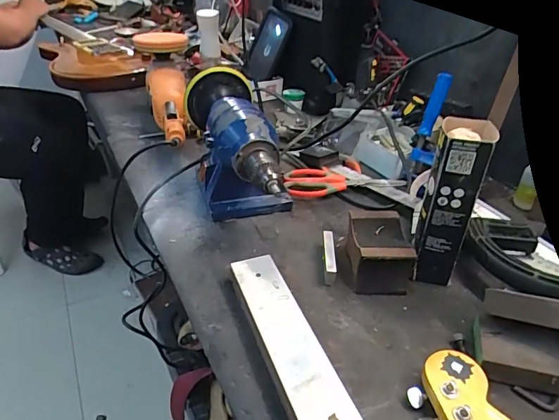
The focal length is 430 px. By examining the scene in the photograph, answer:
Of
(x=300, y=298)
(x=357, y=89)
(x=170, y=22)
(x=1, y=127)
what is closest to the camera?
(x=300, y=298)

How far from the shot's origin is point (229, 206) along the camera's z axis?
0.634 metres

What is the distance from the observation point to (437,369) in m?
0.401

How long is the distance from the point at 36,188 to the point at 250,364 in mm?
1325

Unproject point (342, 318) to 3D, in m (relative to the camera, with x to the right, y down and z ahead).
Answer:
(0.071, 0.123, 0.480)

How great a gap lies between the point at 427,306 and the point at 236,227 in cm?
27.9

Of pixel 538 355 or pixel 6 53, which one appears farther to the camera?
pixel 6 53

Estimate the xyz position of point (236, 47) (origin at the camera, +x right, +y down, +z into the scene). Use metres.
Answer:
(-0.143, -0.537, 1.411)

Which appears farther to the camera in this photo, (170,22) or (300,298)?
(170,22)

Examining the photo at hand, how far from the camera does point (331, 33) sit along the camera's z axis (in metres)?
0.974

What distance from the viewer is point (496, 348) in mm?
416

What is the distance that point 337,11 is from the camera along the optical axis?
0.921 m

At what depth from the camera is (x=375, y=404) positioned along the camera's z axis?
15.51 inches

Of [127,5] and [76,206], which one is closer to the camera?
[76,206]

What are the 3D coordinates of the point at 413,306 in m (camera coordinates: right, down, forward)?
(0.158, 0.113, 0.503)

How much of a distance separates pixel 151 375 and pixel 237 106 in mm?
999

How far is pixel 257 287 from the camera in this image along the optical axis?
48.0 centimetres

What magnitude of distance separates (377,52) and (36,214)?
130.1 cm

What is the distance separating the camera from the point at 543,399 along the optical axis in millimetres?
400

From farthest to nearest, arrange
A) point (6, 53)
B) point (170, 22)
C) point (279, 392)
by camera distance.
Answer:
point (170, 22), point (6, 53), point (279, 392)

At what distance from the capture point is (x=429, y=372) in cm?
40.0

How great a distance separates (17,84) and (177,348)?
1.379 meters

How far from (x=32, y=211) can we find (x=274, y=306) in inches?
55.28
